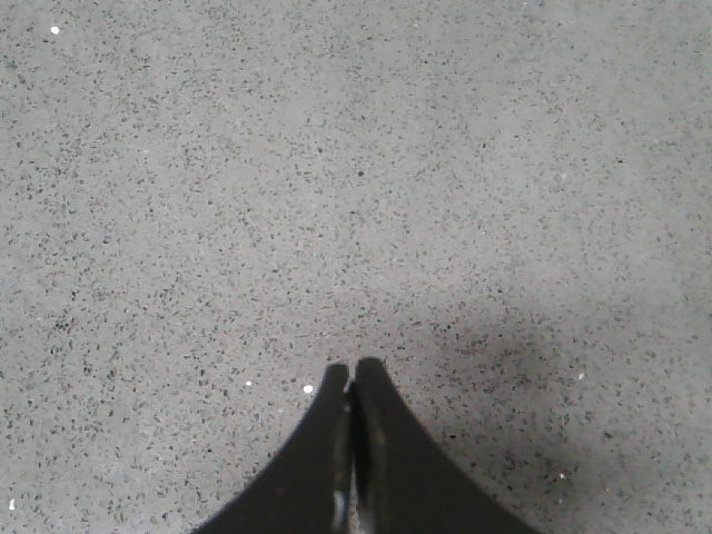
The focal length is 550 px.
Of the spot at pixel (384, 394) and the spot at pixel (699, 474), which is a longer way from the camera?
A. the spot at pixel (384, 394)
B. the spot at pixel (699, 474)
B

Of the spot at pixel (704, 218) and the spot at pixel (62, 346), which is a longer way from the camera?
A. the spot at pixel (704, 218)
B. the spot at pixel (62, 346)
A

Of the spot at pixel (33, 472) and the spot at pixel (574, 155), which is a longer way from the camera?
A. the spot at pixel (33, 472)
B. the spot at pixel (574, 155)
B

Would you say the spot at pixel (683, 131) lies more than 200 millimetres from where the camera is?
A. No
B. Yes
B

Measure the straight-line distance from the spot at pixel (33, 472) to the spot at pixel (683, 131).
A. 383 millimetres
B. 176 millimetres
A

